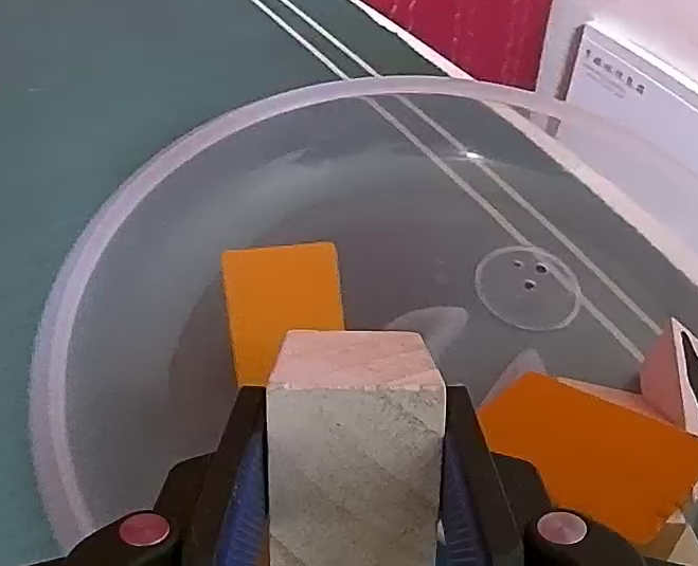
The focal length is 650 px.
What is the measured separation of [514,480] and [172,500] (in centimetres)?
5.2

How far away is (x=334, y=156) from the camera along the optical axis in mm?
234

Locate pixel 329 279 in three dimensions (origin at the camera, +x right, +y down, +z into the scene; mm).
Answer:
(-5, -1, 170)

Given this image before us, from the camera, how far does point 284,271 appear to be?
16.7cm

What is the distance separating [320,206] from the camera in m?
0.23

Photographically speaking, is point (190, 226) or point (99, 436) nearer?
point (99, 436)

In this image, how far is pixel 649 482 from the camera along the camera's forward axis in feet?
0.38

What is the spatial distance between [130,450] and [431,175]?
0.15 meters

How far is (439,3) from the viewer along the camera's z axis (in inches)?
27.05

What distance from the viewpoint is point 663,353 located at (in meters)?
0.17

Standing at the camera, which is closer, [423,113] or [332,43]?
[423,113]

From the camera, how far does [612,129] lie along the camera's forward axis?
22.4 cm

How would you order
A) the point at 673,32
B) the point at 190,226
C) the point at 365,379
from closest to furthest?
the point at 365,379 → the point at 190,226 → the point at 673,32

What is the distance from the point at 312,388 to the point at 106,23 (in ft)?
0.98

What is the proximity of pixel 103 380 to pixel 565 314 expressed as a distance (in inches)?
5.73

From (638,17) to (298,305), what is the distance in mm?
770

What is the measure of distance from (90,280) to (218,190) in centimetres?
5.7

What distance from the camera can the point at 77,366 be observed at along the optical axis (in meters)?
0.15

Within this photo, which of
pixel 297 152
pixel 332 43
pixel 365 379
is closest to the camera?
pixel 365 379

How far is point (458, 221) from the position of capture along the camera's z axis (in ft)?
0.77

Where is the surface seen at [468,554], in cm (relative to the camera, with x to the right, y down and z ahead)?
(1.6, 3.8, 8.5)

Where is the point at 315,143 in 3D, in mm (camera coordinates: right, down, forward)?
(-12, -50, 229)

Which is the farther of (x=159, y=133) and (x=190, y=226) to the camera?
(x=159, y=133)
